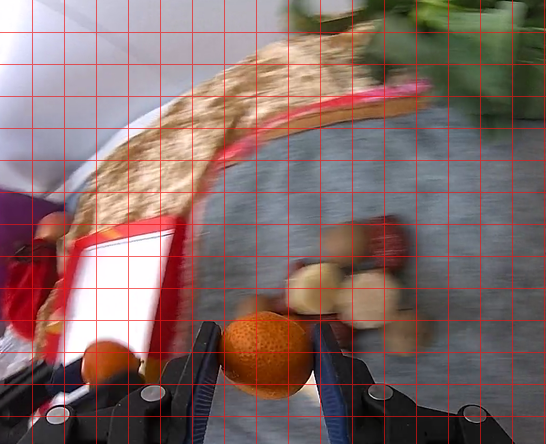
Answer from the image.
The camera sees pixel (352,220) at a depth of 17.7 cm.
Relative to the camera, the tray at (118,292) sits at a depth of 31.8 cm.
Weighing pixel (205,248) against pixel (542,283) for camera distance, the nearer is pixel (542,283).
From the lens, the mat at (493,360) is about 10.8 cm away.
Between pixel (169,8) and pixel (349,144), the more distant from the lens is pixel (169,8).
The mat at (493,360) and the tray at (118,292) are 33.8 cm apart.
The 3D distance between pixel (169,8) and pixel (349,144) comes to 24.5 cm.
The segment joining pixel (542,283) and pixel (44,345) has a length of 53.4 cm.
